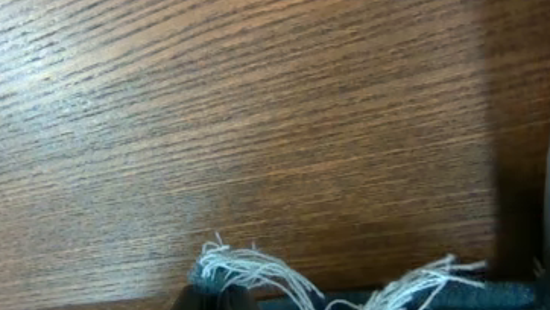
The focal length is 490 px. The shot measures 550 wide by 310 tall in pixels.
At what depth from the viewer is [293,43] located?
13.2 cm

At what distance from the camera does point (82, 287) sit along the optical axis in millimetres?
167

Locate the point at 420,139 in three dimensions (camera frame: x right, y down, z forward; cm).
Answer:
(3.7, -0.4, 13.5)

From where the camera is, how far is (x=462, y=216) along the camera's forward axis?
140mm

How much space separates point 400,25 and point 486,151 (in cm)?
3.9

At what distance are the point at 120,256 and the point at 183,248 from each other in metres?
0.023

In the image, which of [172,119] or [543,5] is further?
[172,119]

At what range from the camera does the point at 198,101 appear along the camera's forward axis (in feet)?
0.460

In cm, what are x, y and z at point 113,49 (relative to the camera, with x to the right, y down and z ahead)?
(-4.8, -3.1, 13.9)

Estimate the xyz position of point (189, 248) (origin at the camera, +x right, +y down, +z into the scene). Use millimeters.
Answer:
(-27, 29, 156)

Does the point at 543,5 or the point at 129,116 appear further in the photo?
the point at 129,116

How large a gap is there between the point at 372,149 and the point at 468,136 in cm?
2.4

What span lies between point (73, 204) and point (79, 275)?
0.088ft

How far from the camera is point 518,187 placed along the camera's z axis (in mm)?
135

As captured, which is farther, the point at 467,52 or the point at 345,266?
the point at 345,266

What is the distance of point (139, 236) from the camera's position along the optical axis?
157mm

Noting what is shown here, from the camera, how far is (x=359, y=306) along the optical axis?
0.488 ft

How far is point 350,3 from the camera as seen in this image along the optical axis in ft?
0.417

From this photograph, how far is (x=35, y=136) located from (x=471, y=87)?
0.423ft

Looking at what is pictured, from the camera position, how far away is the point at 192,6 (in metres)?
0.133

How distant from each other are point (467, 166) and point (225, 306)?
82mm
